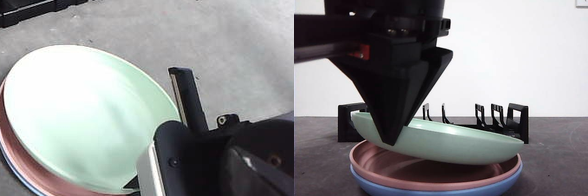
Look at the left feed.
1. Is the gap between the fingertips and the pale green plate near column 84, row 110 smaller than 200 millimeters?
Nope
